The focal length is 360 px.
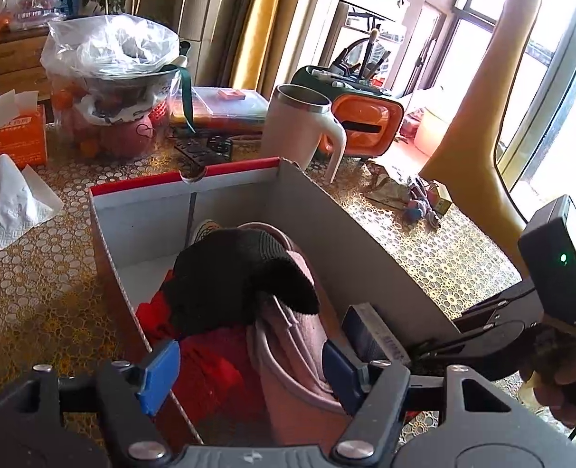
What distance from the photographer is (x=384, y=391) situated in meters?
0.080

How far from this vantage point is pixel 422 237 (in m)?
0.523

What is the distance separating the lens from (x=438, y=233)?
21.44 inches

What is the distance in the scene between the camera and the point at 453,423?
6.3 centimetres

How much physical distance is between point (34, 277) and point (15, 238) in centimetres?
7.2

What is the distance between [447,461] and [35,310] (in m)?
0.348

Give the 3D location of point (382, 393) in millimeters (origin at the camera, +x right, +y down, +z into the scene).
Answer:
(24, 38, 79)

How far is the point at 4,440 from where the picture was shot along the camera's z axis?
44 mm

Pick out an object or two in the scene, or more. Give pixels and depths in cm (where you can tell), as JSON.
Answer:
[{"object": "bagged bowl", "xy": [118, 54]}, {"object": "red cloth", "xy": [208, 367]}, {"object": "red-rimmed cardboard box", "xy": [350, 239]}, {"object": "crumpled tissue", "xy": [13, 201]}, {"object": "pink fleece slipper", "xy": [294, 357]}, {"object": "orange tissue carton", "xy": [17, 135], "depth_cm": 37.4}]

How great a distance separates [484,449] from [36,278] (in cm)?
38.5

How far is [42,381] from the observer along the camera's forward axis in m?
0.071

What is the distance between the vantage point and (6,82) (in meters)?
1.209

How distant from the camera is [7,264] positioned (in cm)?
29.9

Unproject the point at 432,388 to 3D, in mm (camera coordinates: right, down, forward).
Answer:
(41, 42, 86)
